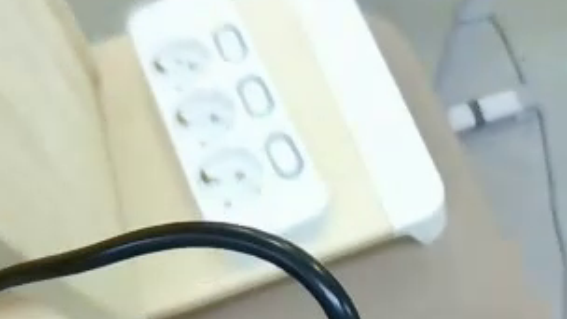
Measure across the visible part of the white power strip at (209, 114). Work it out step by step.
Real size ≈ 6.6 cm
Opposite edges: (170, 134), (269, 84)
Size in the image = √((269 − 170)² + (134 − 84)²) = 111 px
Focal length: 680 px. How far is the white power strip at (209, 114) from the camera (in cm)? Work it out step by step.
Distance from the camera = focal length × real size ÷ size in the image = 680 × 6.6 ÷ 111 = 40.4 cm
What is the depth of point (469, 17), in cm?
106.4
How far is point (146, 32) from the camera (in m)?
0.408
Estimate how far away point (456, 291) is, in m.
0.446
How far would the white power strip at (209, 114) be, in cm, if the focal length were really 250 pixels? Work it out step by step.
Distance from the camera = focal length × real size ÷ size in the image = 250 × 6.6 ÷ 111 = 14.9 cm
